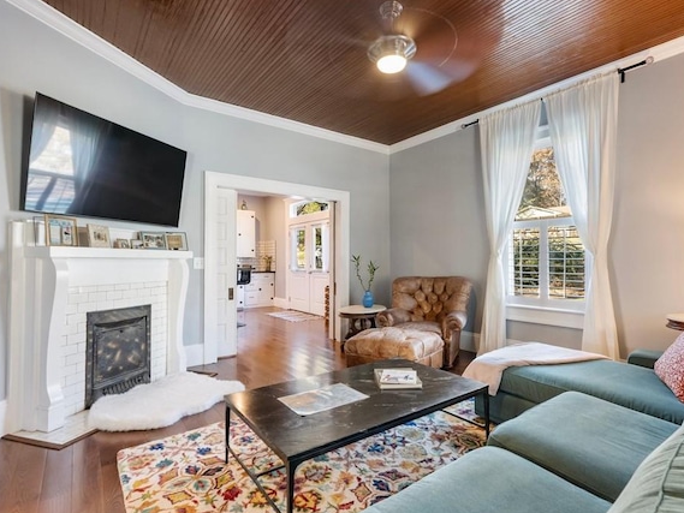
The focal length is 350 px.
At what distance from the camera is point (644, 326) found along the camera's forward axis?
3035mm

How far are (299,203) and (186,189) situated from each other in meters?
4.88

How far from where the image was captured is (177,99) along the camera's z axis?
379cm

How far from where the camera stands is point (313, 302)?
7812 millimetres

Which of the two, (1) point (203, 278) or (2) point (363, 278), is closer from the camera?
(1) point (203, 278)

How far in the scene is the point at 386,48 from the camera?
2.80 metres

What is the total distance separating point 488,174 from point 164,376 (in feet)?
13.4

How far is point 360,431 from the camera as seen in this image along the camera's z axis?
1.55m

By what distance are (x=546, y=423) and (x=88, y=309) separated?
3147 millimetres

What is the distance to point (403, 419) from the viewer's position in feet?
5.55

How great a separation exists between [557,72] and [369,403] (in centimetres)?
359

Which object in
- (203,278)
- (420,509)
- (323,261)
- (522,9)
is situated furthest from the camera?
(323,261)

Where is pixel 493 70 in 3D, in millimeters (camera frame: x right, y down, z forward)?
(1456, -1789, 3362)

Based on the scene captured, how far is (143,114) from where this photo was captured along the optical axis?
343 centimetres

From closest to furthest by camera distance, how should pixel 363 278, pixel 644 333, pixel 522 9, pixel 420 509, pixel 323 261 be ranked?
pixel 420 509 < pixel 522 9 < pixel 644 333 < pixel 363 278 < pixel 323 261

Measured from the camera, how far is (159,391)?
9.71ft

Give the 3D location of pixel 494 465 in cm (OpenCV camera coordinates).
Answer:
(54, 73, 121)

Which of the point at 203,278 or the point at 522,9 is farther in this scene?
the point at 203,278

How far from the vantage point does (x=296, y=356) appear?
169 inches

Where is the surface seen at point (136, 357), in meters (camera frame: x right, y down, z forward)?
(-1.84, 0.90, 3.13)

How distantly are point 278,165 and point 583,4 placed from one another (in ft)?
11.0

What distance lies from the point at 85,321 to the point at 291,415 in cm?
205

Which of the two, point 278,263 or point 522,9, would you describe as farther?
point 278,263
